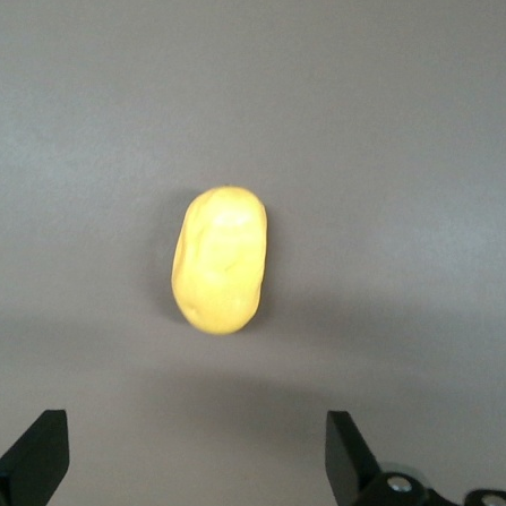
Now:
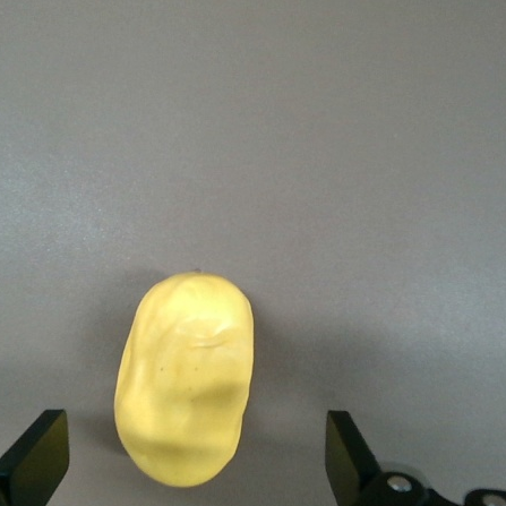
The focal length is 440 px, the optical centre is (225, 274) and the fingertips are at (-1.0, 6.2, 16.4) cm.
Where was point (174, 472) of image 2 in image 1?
[214, 320]
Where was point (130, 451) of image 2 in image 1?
[184, 308]
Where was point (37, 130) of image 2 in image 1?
[107, 90]
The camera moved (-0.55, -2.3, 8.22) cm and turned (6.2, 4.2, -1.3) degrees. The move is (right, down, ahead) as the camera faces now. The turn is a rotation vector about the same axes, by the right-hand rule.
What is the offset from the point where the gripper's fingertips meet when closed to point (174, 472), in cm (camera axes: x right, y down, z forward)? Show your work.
Same point in image 1: (214, 320)
Lens distortion: small
With the camera's turn undone = (214, 320) rotated by (-6.2, -4.2, 1.3) degrees = (179, 369)
Parallax in y = 369 - 472 = -103 px
Pixels from centre = 369 - 274 = 95 px
Depth = (focal length * move down - pixels from centre * move ahead) / parallax = (440 * (-2.3) - 95 * 8.22) / (-103) = (-1012 - 780.9) / (-103) = -1792.9 / (-103) = 17.4 cm
Right of the camera = (x - centre x) * depth / focal length = (174 - 225) * 17.4 / 440 = -2.0 cm
Down from the camera = (y - centre y) * depth / focal length = (472 - 274) * 17.4 / 440 = 7.8 cm
From the fingertips = (right, down, depth) - fingertips = (-2.0, 7.8, 17.4) - (-1.0, 6.2, 16.4) = (-1.0, 1.6, 1.0) cm
Between the fingers? maybe
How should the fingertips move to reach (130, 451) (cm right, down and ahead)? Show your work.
Same point in image 1: (184, 308)
Lens distortion: small
With the camera's turn undone = (184, 308) rotated by (-6.2, -4.2, 1.3) degrees = (149, 356)
Parallax in y = 356 - 451 = -95 px
Pixels from centre = 356 - 274 = 82 px
Depth = (focal length * move down - pixels from centre * move ahead) / parallax = (440 * (-2.3) - 82 * 8.22) / (-95) = (-1012 - 674.04) / (-95) = -1686.04 / (-95) = 17.7 cm
Right of the camera = (x - centre x) * depth / focal length = (130 - 225) * 17.7 / 440 = -3.8 cm
Down from the camera = (y - centre y) * depth / focal length = (451 - 274) * 17.7 / 440 = 7.1 cm
From the fingertips = (right, down, depth) - fingertips = (-3.8, 7.1, 17.7) - (-1.0, 6.2, 16.4) = (-2.8, 0.9, 1.3) cm
Between the fingers? maybe
